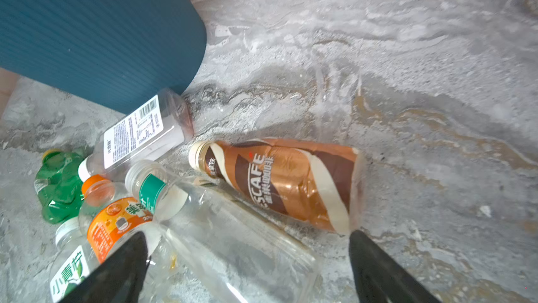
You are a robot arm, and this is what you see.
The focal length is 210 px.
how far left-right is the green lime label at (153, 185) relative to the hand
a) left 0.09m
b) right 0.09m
a)

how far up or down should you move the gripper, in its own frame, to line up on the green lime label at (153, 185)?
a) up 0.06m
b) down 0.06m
b)

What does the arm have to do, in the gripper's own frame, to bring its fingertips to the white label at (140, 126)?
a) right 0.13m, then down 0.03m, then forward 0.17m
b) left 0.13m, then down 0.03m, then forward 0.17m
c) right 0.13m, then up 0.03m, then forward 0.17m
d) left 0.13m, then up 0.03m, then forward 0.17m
b)

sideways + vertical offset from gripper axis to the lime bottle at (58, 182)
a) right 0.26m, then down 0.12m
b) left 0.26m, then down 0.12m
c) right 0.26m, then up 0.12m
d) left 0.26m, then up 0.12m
b)

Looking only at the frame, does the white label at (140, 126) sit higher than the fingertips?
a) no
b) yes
b)

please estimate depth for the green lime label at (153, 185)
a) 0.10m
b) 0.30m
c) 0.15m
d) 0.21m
d)

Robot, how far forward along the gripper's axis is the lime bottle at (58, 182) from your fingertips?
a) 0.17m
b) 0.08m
a)

